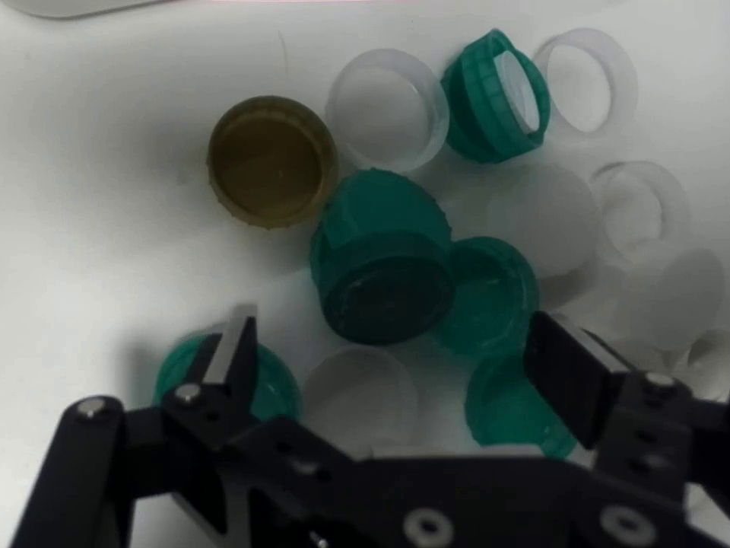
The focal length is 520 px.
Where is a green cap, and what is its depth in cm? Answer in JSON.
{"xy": [481, 332], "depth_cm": 17.8}
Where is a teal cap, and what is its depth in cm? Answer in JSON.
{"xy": [278, 393], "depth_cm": 16.0}
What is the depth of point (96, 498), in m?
0.083
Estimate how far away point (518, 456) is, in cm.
8.8
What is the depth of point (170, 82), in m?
0.164
